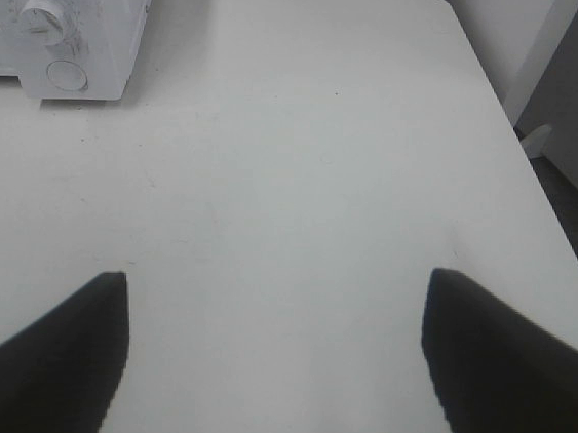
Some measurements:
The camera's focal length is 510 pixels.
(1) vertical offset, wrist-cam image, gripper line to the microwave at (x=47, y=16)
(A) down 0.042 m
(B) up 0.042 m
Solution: (B) up 0.042 m
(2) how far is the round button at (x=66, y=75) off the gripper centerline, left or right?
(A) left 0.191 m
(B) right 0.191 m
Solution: (A) left 0.191 m
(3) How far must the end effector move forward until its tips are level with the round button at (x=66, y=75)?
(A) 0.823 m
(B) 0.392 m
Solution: (B) 0.392 m
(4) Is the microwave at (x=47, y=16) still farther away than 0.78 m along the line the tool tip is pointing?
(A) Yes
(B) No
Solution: (B) No
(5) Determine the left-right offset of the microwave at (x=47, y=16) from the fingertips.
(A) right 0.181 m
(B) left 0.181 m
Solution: (B) left 0.181 m
